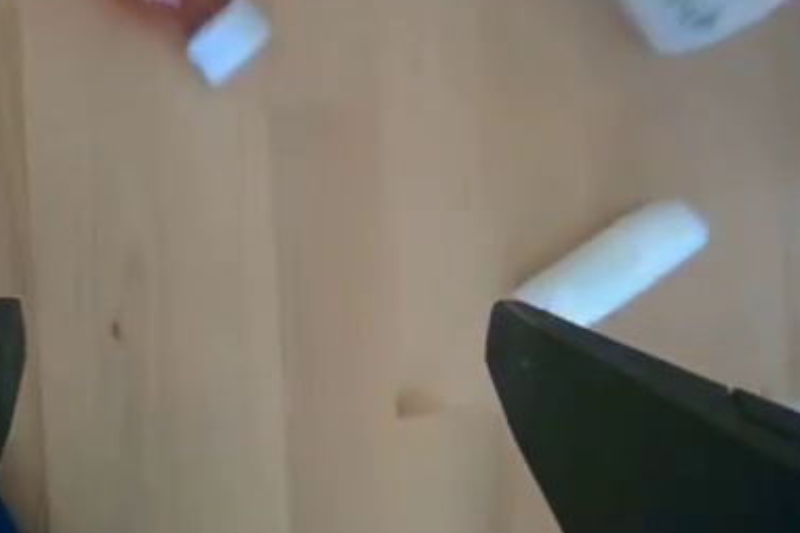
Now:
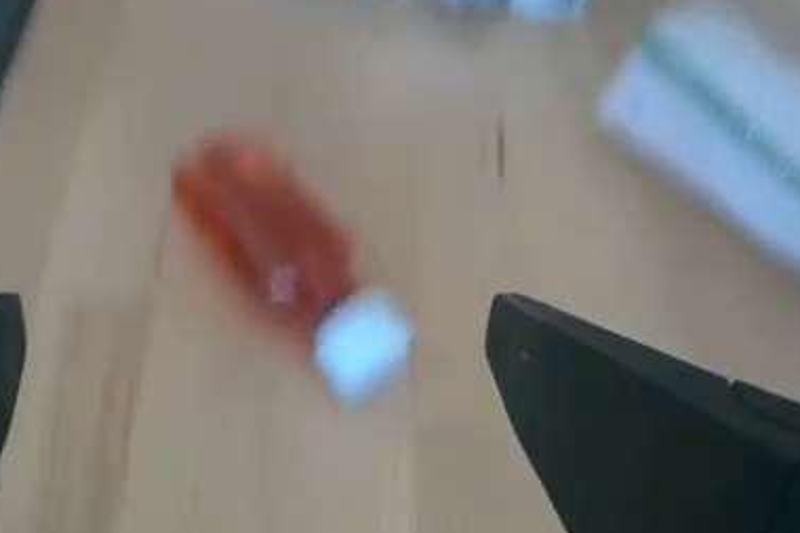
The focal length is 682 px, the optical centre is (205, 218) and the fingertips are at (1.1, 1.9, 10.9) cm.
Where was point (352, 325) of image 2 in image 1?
[220, 28]
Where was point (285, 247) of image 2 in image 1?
out of view
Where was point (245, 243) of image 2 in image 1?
out of view
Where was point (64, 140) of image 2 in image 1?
out of view
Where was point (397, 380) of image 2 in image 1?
[257, 67]
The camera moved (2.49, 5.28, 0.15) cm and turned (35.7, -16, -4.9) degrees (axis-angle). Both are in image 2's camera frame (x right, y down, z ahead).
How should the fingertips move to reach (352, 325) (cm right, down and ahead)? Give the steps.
Match in image 1: (220, 28)
Lens distortion: small
Corrected for the turn = (220, 28) rotated by (-35.7, 16, 4.9) degrees = (425, 484)
Parallax in y = 484 - 325 = 159 px
Pixels from centre = 484 - 218 = 266 px
Depth = (focal length * move down - pixels from centre * move ahead) / parallax = (682 * 5.28 - 266 * 0.15) / 159 = (3600.96 - 39.9) / 159 = 3561.06 / 159 = 22.4 cm
Right of the camera = (x - centre x) * depth / focal length = (352 - 205) * 22.4 / 682 = 4.8 cm
Down from the camera = (y - centre y) * depth / focal length = (325 - 218) * 22.4 / 682 = 3.5 cm
From the fingertips = (right, down, depth) - fingertips = (4.8, 3.5, 22.4) - (1.1, 1.9, 10.9) = (3.7, 1.6, 11.5) cm
Is that point where the fingertips would close? no
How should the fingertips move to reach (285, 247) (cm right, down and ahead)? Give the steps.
Match in image 1: out of view, so can't triangulate
Depth by eye ≈ 24.5 cm
Right of the camera = (x - centre x) * depth / focal length = (285 - 205) * 24.5 / 682 = 2.9 cm
Down from the camera = (y - centre y) * depth / focal length = (247 - 218) * 24.5 / 682 = 1.0 cm
From the fingertips = (right, down, depth) - fingertips = (2.9, 1.0, 24.5) - (1.1, 1.9, 10.9) = (1.8, -0.9, 13.6) cm
Is that point where the fingertips would close? no
